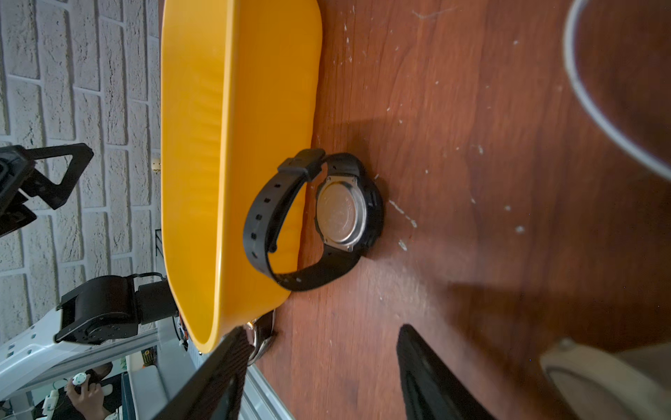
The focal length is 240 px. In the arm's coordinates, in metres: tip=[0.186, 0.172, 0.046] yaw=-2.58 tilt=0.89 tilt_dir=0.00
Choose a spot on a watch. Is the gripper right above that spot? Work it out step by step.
Watch: pixel (350, 204)
Going straight down, the gripper lands at: (381, 310)
Error right in the picture ≈ -0.009 m
Error up in the picture ≈ 0.051 m
Picture right, in the arm's axes = (cos(yaw), sin(yaw)) = (cos(-2.58), sin(-2.58)) = (-0.846, -0.533)
Picture up, in the arm's axes = (-sin(yaw), cos(yaw)) = (0.533, -0.846)
Move = error right × picture right + error up × picture up = -0.009 × (-0.846, -0.533) + 0.051 × (0.533, -0.846) = (0.035, -0.038) m
Target = tip + move = (0.186, 0.172) + (0.035, -0.038) = (0.221, 0.134) m
Distance to move = √(0.035² + (-0.038)²) = 0.052 m
Lined up (within 0.02 m)? 0.052 ≥ 0.02, so no
